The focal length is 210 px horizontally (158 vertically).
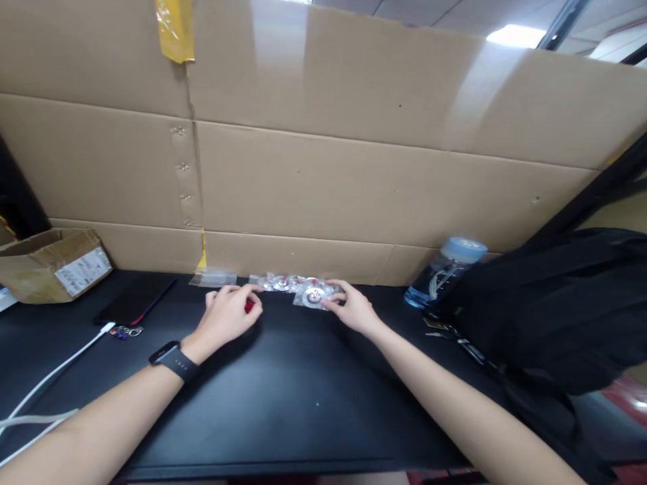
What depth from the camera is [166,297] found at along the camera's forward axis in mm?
411

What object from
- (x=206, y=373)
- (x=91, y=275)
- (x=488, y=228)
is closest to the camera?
(x=206, y=373)

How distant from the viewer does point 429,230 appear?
55.5 centimetres

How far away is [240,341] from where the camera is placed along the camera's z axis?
38.0 centimetres

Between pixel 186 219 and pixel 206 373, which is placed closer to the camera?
pixel 206 373

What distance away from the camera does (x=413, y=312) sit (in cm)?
58.8

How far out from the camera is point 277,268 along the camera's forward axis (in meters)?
0.552

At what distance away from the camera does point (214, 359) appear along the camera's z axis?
1.083 feet

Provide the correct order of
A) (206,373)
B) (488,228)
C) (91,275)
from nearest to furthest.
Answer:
(206,373) < (91,275) < (488,228)

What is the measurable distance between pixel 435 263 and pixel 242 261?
46.8cm

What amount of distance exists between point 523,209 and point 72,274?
986 mm

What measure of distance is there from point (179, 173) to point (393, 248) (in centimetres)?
52.7

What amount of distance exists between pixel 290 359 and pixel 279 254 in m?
0.285

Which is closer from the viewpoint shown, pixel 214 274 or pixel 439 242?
pixel 214 274

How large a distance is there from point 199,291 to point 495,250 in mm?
774

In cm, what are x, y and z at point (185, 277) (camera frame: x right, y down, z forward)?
(-34.6, 11.6, 48.4)

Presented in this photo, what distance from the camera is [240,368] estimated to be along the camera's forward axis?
1.111 feet

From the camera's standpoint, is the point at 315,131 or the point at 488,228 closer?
the point at 315,131

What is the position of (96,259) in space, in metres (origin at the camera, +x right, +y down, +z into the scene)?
(-0.505, 0.050, 0.398)

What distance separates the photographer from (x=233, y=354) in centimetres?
35.5

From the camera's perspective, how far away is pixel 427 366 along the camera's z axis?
0.334 metres

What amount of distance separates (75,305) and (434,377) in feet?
2.093

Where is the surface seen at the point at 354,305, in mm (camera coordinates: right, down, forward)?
(55, 156, 415)
